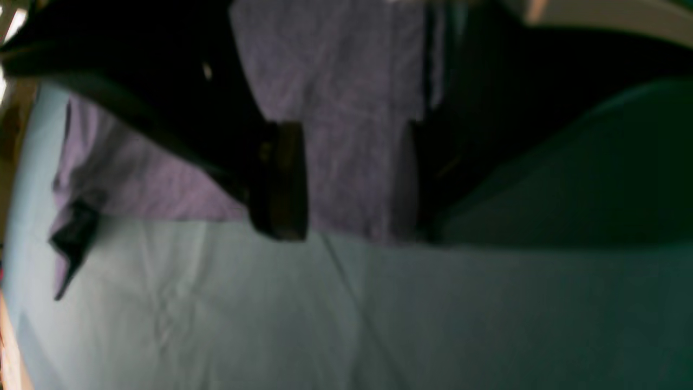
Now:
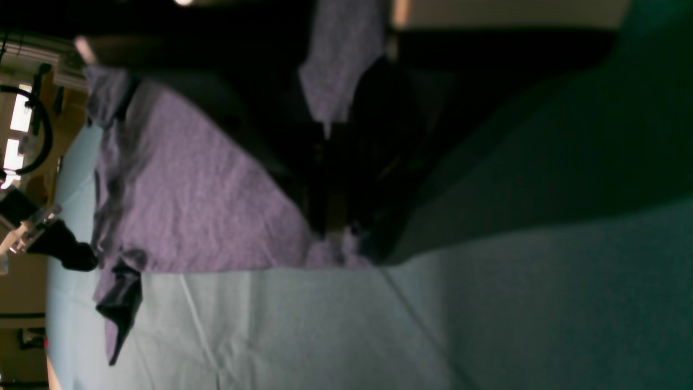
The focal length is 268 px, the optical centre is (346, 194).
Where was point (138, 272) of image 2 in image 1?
[96, 211]
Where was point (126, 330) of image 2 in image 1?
[76, 267]
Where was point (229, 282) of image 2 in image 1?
[186, 230]
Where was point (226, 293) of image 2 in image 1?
[179, 241]
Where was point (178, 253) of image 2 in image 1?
[139, 197]
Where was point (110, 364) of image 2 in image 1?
[56, 299]
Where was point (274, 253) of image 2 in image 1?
[230, 207]
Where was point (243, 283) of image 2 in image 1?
[198, 232]
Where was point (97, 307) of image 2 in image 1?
[50, 240]
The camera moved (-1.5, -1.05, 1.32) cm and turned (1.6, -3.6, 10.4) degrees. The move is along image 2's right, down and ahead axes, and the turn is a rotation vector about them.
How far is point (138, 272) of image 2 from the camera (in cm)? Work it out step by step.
Match in image 1: (96, 211)
Lens distortion: too large to triangulate
Estimated depth ≈ 33.7 cm
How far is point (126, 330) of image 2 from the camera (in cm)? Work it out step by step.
Match in image 1: (76, 267)
Lens distortion: too large to triangulate
Estimated depth ≈ 35.0 cm
